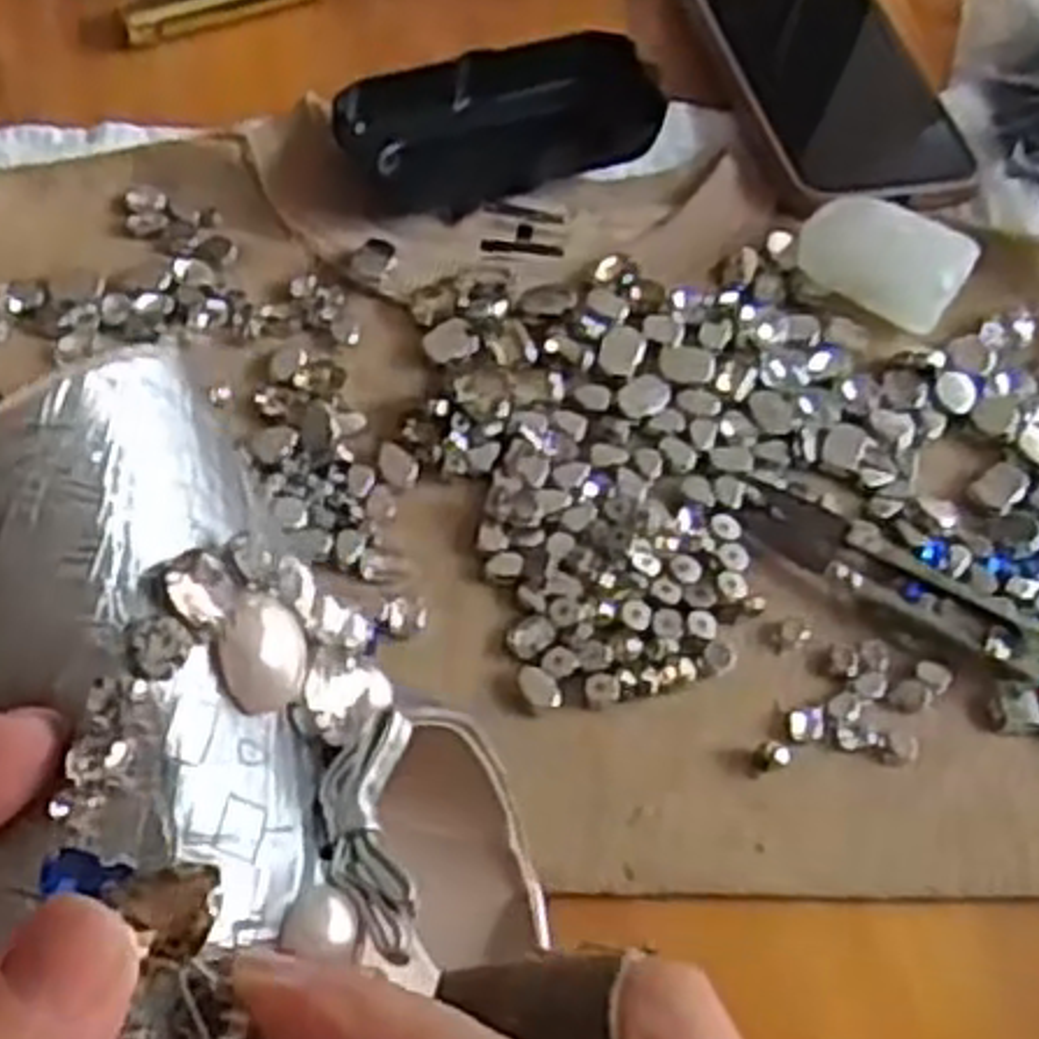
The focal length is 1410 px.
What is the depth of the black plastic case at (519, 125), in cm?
48.9
